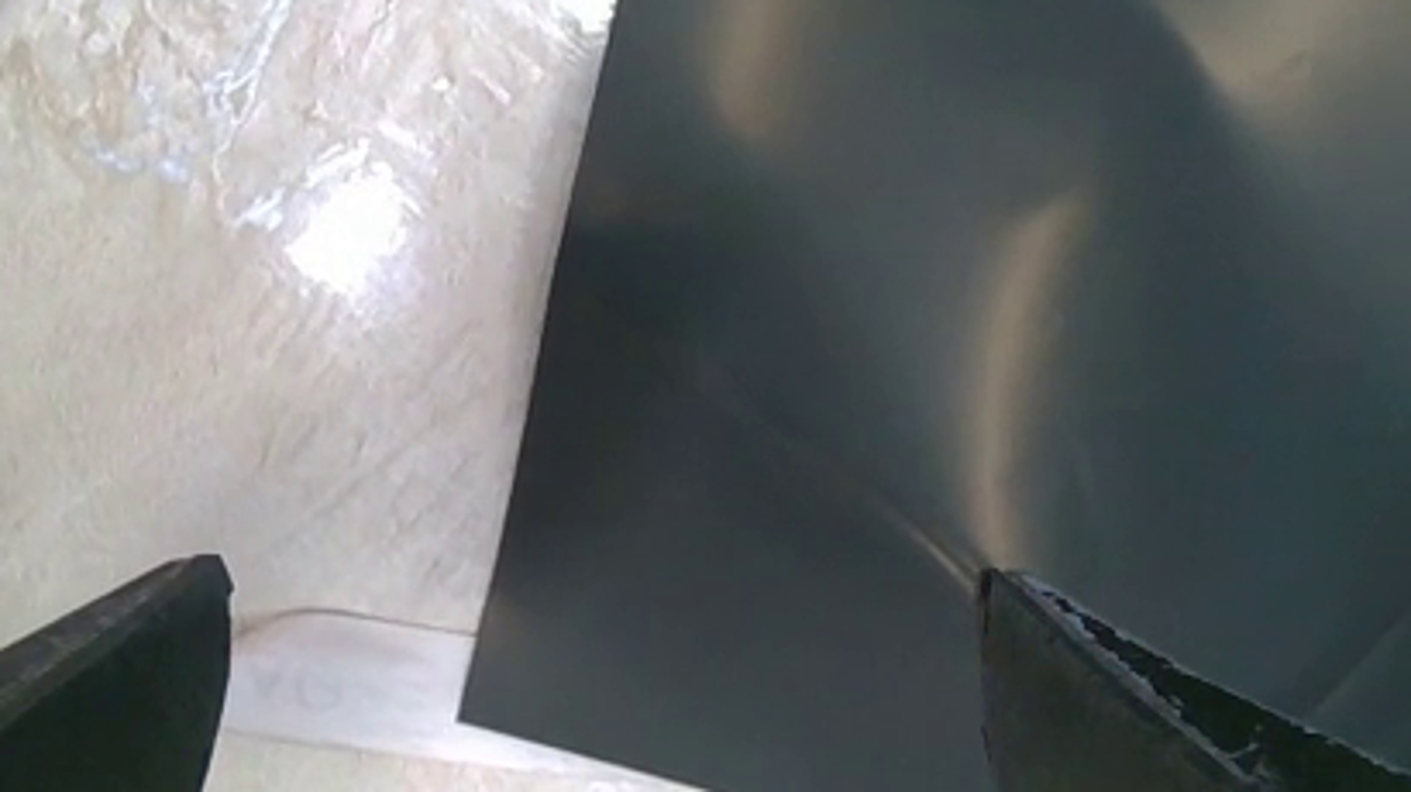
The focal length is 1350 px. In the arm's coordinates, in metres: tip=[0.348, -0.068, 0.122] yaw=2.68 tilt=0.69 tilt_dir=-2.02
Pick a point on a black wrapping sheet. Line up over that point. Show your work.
Black wrapping sheet: pixel (1168, 170)
Going straight down, the gripper lands at: (623, 419)
Offset right in the picture ≈ 0.101 m
Offset up in the picture ≈ 0.048 m
Picture right, in the arm's axes = (cos(yaw), sin(yaw)) = (cos(2.68), sin(2.68)) = (-0.895, 0.445)
Picture up, in the arm's axes = (-sin(yaw), cos(yaw)) = (-0.445, -0.895)
Move = offset right · picture right + offset up · picture up = 0.101 · (-0.895, 0.445) + 0.048 · (-0.445, -0.895) = (-0.112, 0.002) m
New position = tip + move = (0.348, -0.068) + (-0.112, 0.002) = (0.236, -0.066) m
Distance to move = √((-0.112)² + 0.002²) = 0.112 m
Lined up already (within 0.02 m)? 0.112 ≥ 0.02, so no
